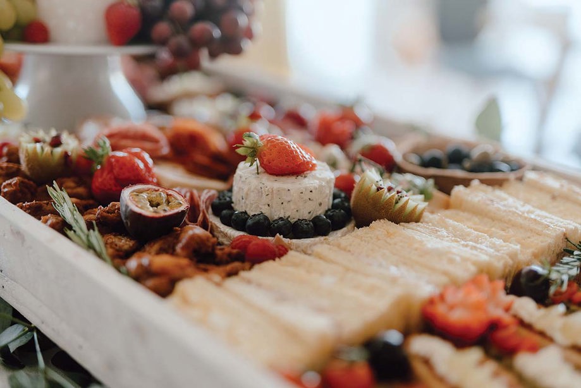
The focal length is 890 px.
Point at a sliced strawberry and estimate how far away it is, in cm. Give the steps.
Location: (470, 310)
Opposite edges: (425, 319), (511, 300)
Apparent span = sqrt((511 - 425)**2 + (319 - 300)**2) = 88 px
Real span ~ 5.7 cm
Distance = focal length * real span / apparent span = 890 * 5.7 / 88 = 57.6 cm
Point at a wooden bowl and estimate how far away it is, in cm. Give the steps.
Location: (453, 175)
Opposite edges: (403, 156), (521, 176)
Apparent span = sqrt((521 - 403)**2 + (176 - 156)**2) = 120 px
Real span ~ 10.7 cm
Distance = focal length * real span / apparent span = 890 * 10.7 / 120 = 79.4 cm
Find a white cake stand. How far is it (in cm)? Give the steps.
Location: (76, 83)
Opposite edges: (18, 82), (131, 87)
Apparent span = sqrt((131 - 18)**2 + (87 - 82)**2) = 113 px
Real span ~ 11.1 cm
Distance = focal length * real span / apparent span = 890 * 11.1 / 113 = 87.4 cm
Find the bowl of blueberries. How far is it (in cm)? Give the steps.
Location: (459, 162)
Opposite edges: (401, 158), (526, 168)
Apparent span = sqrt((526 - 401)**2 + (168 - 158)**2) = 125 px
Real span ~ 11.5 cm
Distance = focal length * real span / apparent span = 890 * 11.5 / 125 = 81.9 cm
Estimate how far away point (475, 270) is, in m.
0.615
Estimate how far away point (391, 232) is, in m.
0.668
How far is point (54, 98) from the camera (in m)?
0.859
